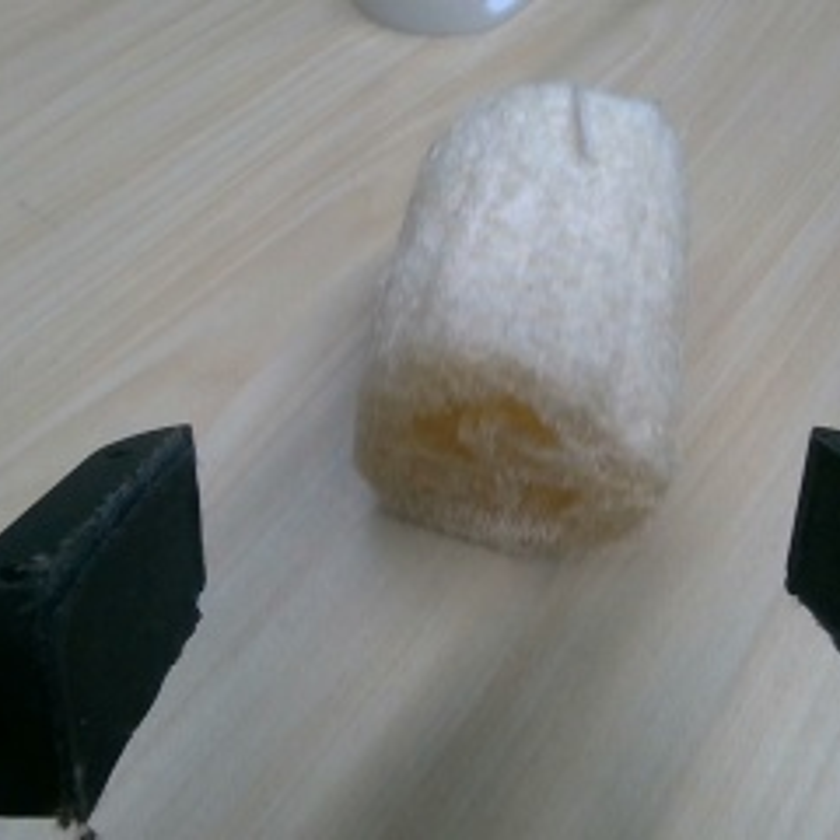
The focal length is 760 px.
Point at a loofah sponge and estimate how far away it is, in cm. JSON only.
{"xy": [519, 379], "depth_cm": 12.3}
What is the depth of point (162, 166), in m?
0.24
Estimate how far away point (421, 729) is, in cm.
15.2
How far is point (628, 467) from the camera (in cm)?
13.1
